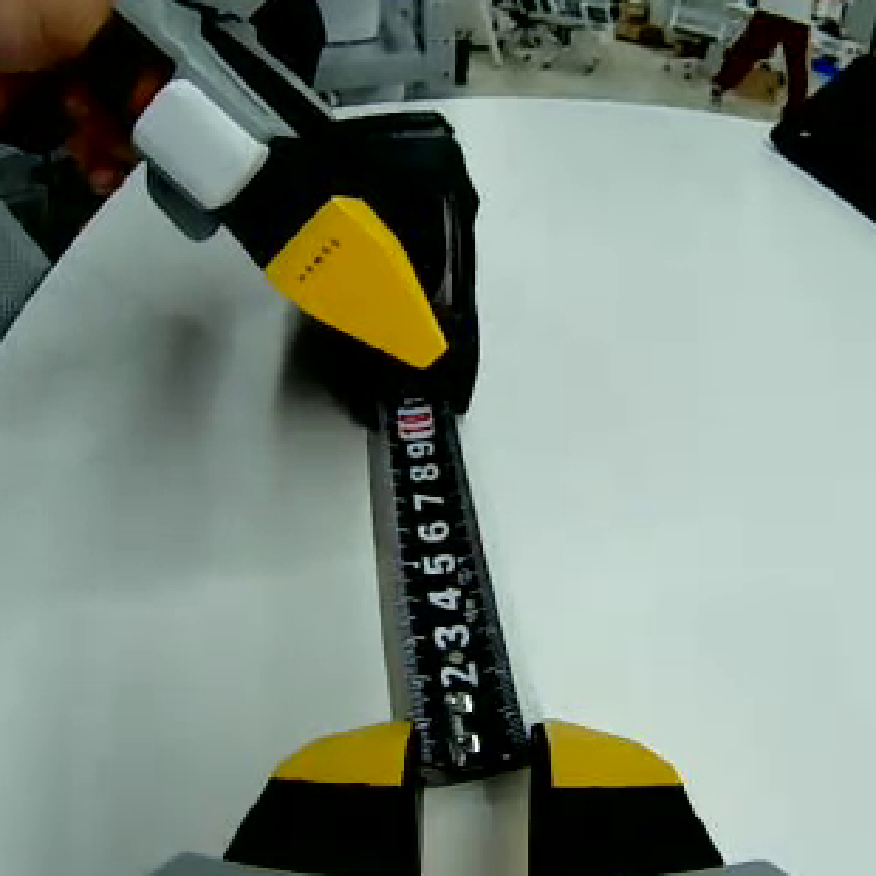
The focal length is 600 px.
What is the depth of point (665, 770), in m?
0.082
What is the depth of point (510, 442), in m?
0.194
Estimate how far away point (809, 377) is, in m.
0.225
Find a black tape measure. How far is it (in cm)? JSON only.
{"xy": [445, 628], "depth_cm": 12.8}
